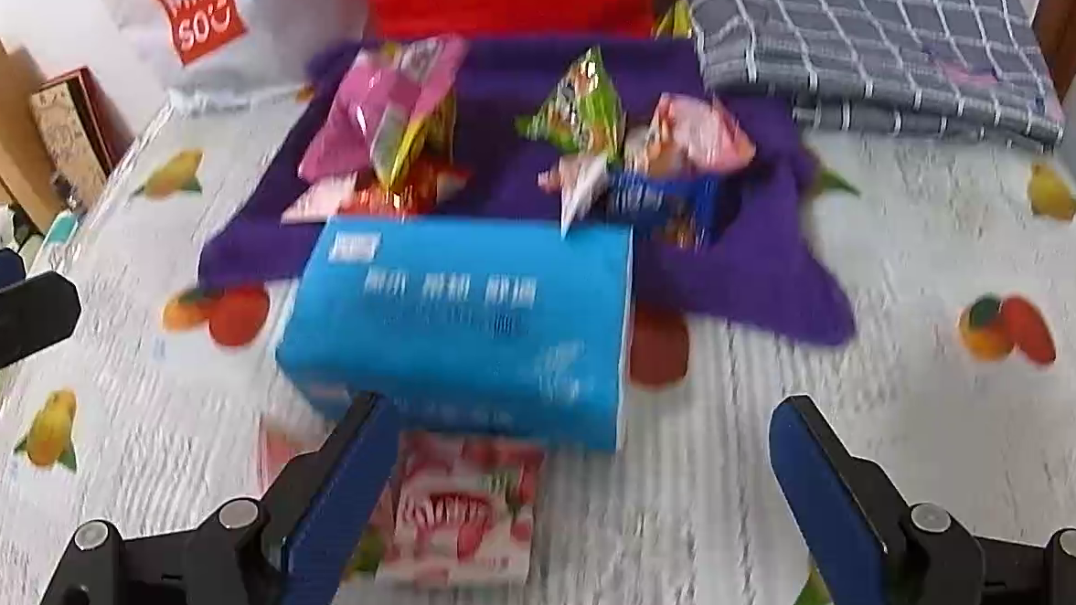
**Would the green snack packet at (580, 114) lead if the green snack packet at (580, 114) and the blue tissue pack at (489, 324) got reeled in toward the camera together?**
no

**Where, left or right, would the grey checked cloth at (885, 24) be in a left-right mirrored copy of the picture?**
left

